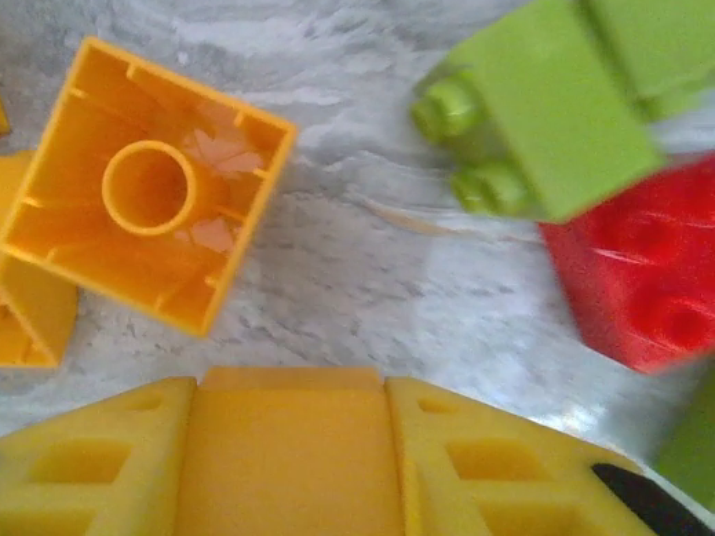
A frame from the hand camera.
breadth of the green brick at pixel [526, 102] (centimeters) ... 3
